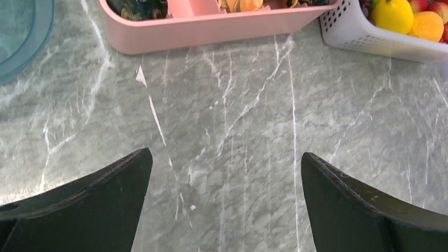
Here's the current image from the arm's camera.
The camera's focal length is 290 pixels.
Prompt: Identify whether the tray at 207,24 is left or right of the gripper in the image.
Response: Left

Prompt: distance camera the tray at 207,24
I need it in millimetres.
Response: 312 mm

